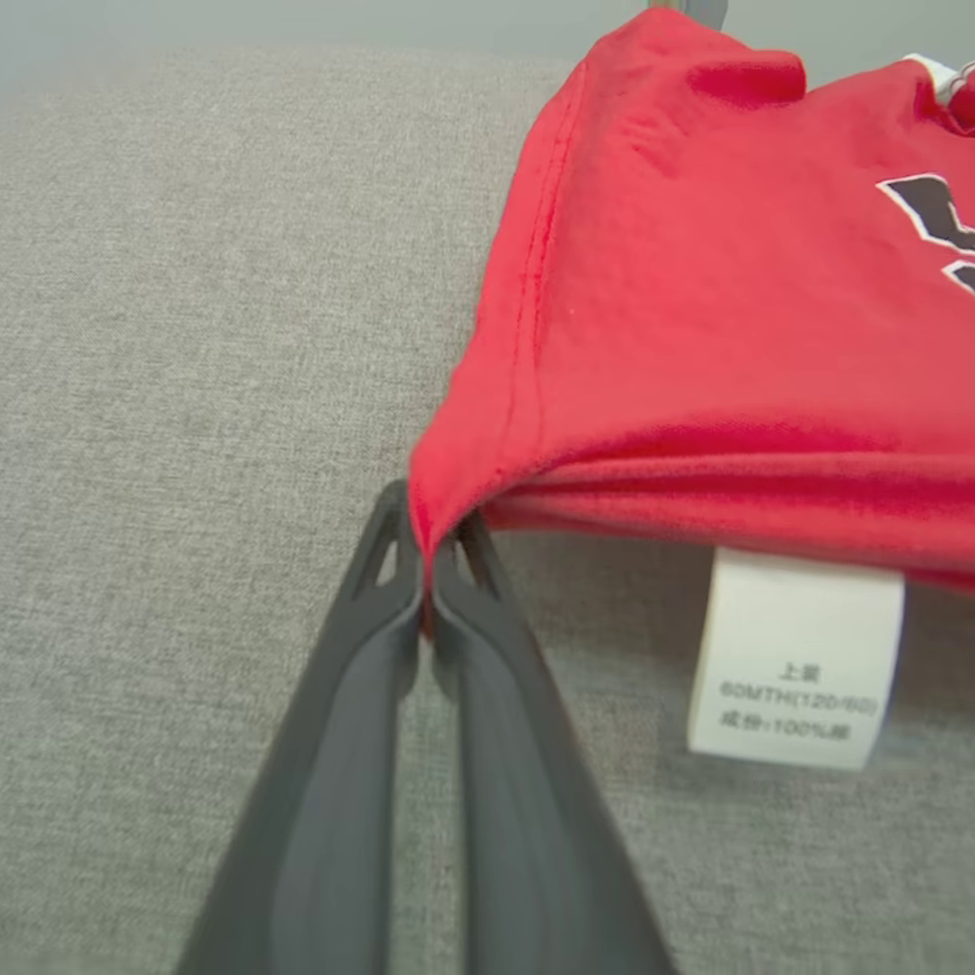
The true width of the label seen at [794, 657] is 29 millimetres.
